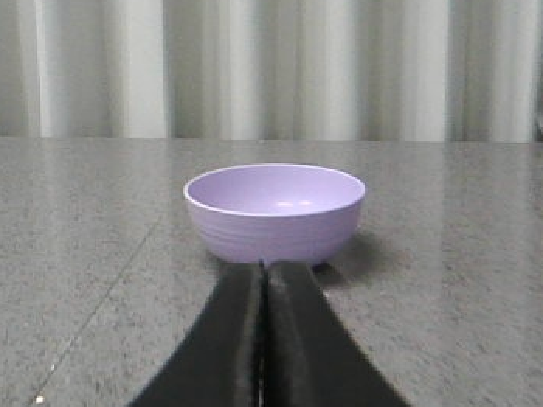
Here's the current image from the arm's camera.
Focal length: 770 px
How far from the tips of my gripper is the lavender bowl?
It measures 14.9in.

